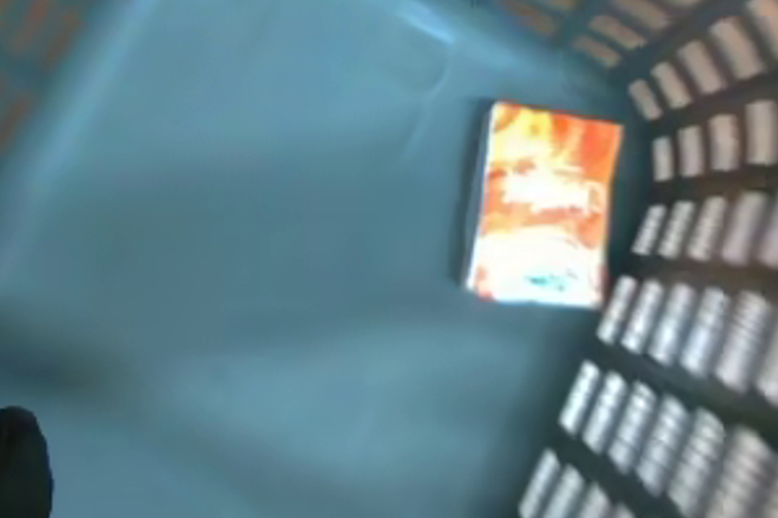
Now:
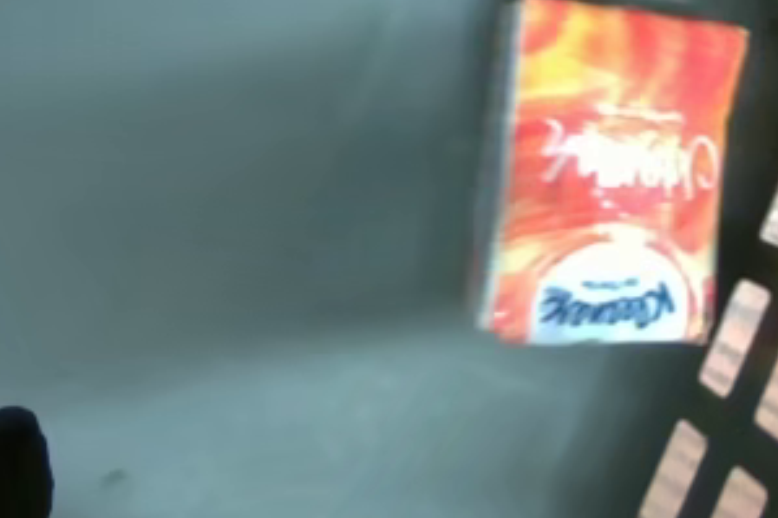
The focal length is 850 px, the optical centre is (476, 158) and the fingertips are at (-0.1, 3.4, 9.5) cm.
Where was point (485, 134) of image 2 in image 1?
[474, 185]
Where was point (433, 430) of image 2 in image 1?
[436, 366]
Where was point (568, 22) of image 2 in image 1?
[519, 116]
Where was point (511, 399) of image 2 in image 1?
[485, 348]
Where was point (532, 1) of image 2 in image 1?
[499, 105]
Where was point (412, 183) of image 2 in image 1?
[430, 210]
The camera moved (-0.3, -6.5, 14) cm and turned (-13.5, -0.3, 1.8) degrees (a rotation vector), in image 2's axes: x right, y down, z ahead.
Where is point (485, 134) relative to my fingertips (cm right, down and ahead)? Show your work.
In image 1: (474, 185)
Lens distortion: small
Corrected for the turn = (474, 185) rotated by (13.5, 0.3, -1.8) degrees = (476, -18)
Disparity in y = -18 - 134 = -152 px
Pixels from centre = -18 - 158 = -176 px
Depth = (focal length * move down - pixels from centre * move ahead) / disparity = (850 * (-6.5) - (-176) * 14) / (-152) = (-5525 - (-2464)) / (-152) = -3061 / (-152) = 20.1 cm
Right of the camera = (x - centre x) * depth / focal length = (485 - 476) * 20.1 / 850 = 0.2 cm
Down from the camera = (y - centre y) * depth / focal length = (134 - 158) * 20.1 / 850 = -0.6 cm
Offset = (right, down, depth) - fingertips = (0.2, -0.6, 20.1) - (-0.1, 3.4, 9.5) = (0.3, -4.0, 10.6) cm
Would the fingertips close on that exact spot? no
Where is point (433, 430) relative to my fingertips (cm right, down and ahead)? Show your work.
In image 1: (436, 366)
Lens distortion: small
Corrected for the turn = (436, 366) rotated by (13.5, 0.3, -1.8) degrees = (445, 163)
Disparity in y = 163 - 430 = -267 px
Pixels from centre = 163 - 158 = 5 px
Depth = (focal length * move down - pixels from centre * move ahead) / disparity = (850 * (-6.5) - 5 * 14) / (-267) = (-5525 - 70) / (-267) = -5595 / (-267) = 21.0 cm
Right of the camera = (x - centre x) * depth / focal length = (433 - 476) * 21.0 / 850 = -1.1 cm
Down from the camera = (y - centre y) * depth / focal length = (430 - 158) * 21.0 / 850 = 6.7 cm
Offset = (right, down, depth) - fingertips = (-1.1, 6.7, 21.0) - (-0.1, 3.4, 9.5) = (-1.0, 3.3, 11.5) cm
Would the fingertips close on that exact spot? no
